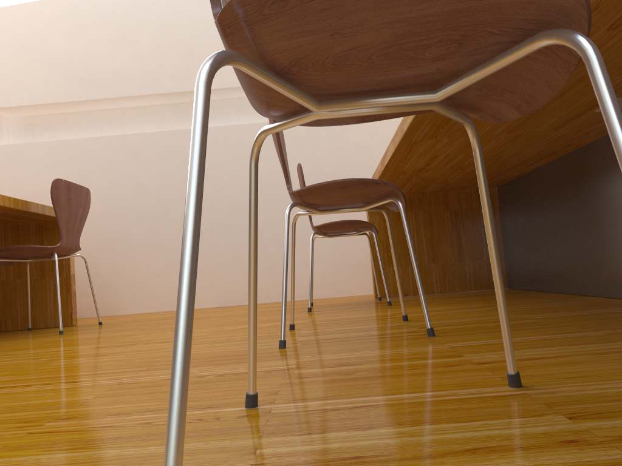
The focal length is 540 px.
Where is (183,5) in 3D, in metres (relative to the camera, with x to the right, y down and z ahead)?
(-0.88, -1.57, 3.70)

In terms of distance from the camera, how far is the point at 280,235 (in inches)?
140

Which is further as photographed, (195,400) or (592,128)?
(592,128)

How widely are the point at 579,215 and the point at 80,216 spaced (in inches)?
86.9

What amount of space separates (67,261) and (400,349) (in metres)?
2.23

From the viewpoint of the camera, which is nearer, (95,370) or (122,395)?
(122,395)

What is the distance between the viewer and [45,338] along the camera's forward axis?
2168mm

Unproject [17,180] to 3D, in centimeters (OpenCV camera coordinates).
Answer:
(-198, -35, 363)

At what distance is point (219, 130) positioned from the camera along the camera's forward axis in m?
3.63

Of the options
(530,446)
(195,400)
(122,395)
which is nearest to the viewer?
(530,446)

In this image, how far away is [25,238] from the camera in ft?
9.28

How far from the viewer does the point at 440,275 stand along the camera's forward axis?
2.95 meters

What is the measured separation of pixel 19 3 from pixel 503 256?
360 centimetres

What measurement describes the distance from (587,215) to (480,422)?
5.48 ft

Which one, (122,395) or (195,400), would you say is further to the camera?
(122,395)

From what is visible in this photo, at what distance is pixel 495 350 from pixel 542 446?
550 mm

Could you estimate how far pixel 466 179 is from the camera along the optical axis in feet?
8.44

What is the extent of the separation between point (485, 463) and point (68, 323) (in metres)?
2.73

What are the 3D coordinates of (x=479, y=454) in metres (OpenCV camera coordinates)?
(0.15, 0.20, 0.49)

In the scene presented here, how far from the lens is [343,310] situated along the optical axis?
2316mm

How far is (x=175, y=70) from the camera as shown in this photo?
12.0 feet

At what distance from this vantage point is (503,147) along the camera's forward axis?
1891 millimetres

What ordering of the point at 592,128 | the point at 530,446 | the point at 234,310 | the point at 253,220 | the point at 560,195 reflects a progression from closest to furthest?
1. the point at 530,446
2. the point at 253,220
3. the point at 592,128
4. the point at 560,195
5. the point at 234,310
